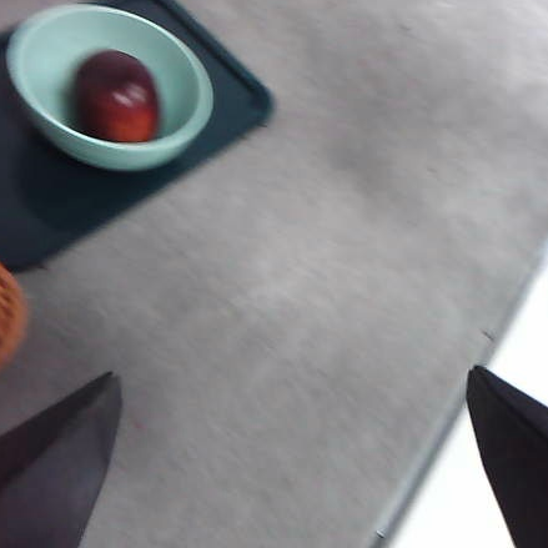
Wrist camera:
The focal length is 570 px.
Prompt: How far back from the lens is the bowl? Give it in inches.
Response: 14.8 inches

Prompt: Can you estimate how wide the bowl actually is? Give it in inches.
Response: 4.9 inches

